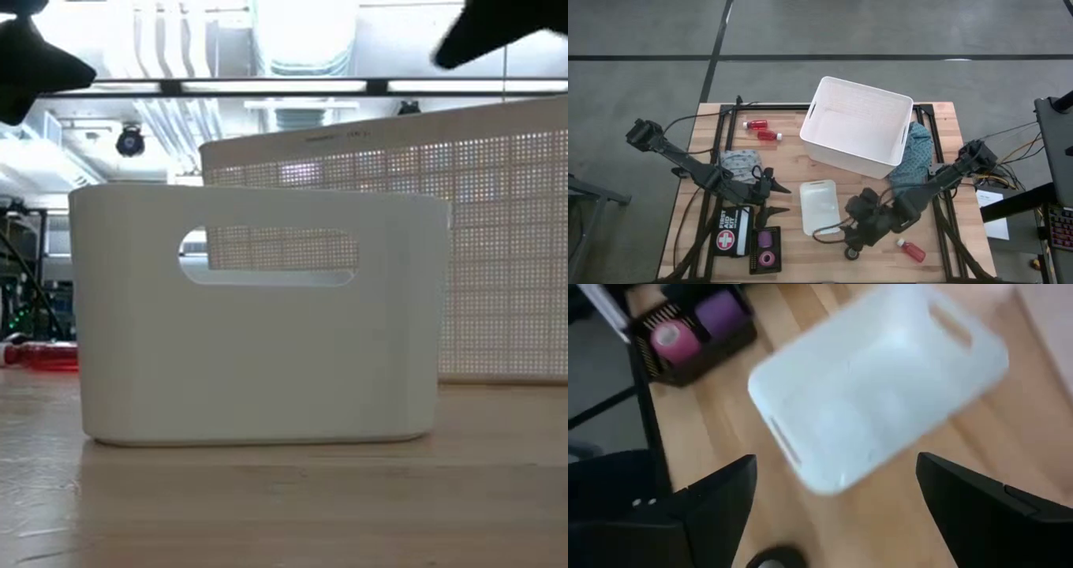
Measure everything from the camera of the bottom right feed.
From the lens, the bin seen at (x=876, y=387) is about 0.298 m away.
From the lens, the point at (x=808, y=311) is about 0.352 m away.
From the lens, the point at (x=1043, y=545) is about 0.054 m away.
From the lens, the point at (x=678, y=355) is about 0.316 m away.
